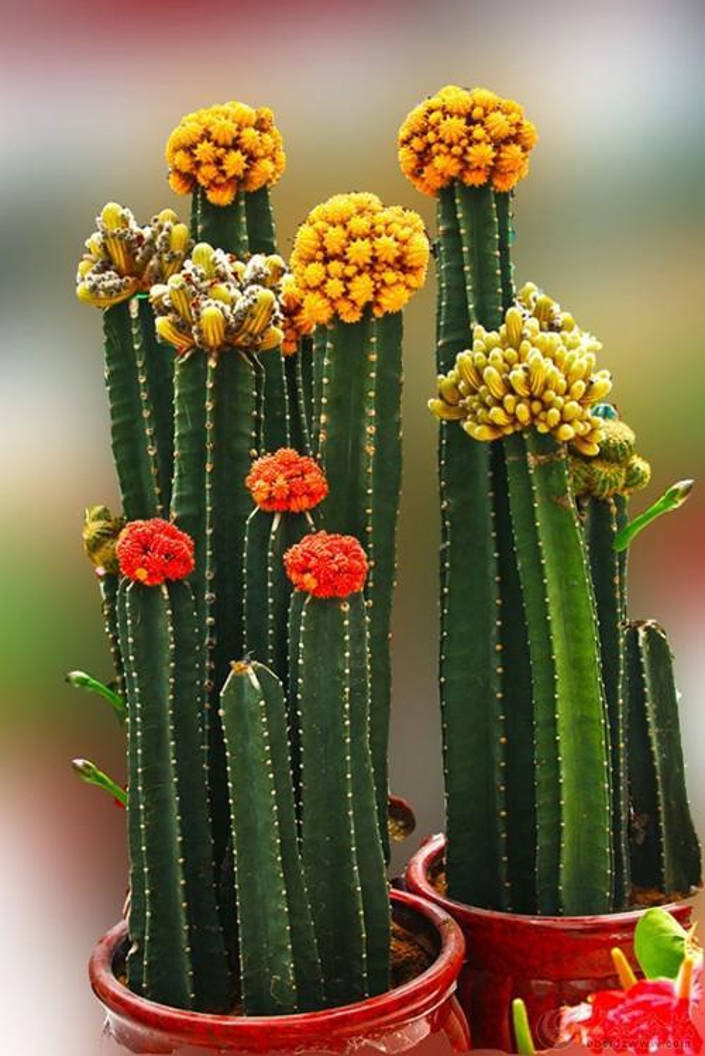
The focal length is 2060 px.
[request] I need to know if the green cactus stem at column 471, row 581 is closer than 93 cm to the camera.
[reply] No
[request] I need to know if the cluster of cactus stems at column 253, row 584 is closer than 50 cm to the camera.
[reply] No
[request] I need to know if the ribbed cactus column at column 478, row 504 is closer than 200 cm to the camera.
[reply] Yes
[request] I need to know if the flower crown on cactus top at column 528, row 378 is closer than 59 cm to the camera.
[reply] No
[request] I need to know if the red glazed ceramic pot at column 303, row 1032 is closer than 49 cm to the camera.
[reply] No
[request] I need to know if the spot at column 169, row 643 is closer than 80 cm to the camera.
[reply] No
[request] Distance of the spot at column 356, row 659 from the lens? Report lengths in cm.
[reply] 106.6 cm
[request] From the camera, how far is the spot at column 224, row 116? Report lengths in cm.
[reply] 118.2 cm
